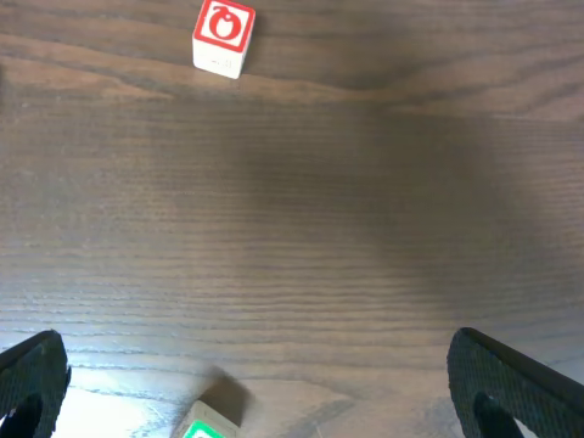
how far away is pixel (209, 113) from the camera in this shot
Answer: 240 mm.
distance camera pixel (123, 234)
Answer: 219 mm.
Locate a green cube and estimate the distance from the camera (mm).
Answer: (207, 419), 195 mm
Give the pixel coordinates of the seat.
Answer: No seat in this image.
